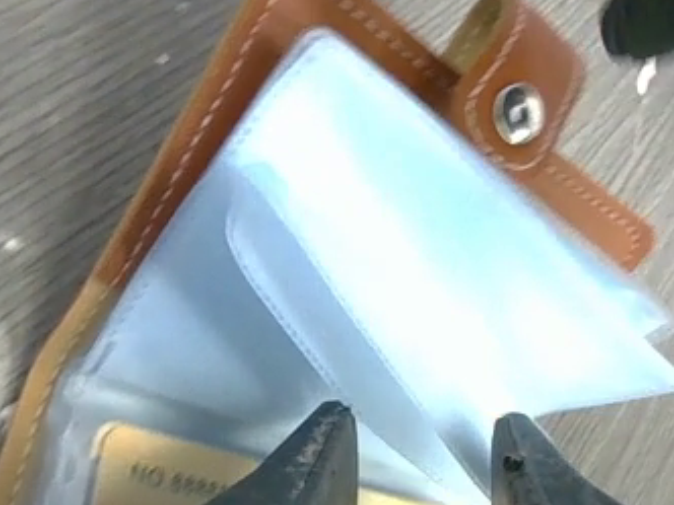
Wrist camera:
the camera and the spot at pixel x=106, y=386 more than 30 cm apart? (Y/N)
N
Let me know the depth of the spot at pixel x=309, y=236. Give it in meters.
Estimated at 0.137 m.
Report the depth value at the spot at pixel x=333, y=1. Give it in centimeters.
13.1 cm.
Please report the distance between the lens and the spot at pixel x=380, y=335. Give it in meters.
The spot at pixel x=380, y=335 sits about 0.144 m away.
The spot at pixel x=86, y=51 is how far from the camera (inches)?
Somewhere near 6.0 in.
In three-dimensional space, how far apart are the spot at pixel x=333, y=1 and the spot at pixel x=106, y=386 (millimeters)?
68 mm or so.
